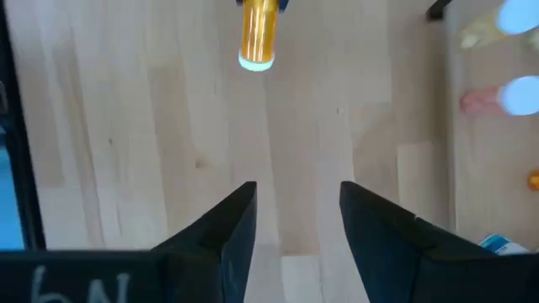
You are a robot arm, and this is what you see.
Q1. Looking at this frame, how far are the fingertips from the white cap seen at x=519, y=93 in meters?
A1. about 0.188 m

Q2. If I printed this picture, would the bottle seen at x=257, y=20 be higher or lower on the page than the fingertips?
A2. higher

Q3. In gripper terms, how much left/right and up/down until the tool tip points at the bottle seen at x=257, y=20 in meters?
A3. left by 0.017 m, then up by 0.073 m

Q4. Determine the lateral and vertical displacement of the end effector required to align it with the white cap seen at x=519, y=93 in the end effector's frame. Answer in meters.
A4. right by 0.162 m, then up by 0.028 m

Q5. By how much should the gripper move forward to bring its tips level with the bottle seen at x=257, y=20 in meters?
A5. about 0.101 m

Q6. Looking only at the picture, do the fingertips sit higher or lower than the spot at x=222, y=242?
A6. higher

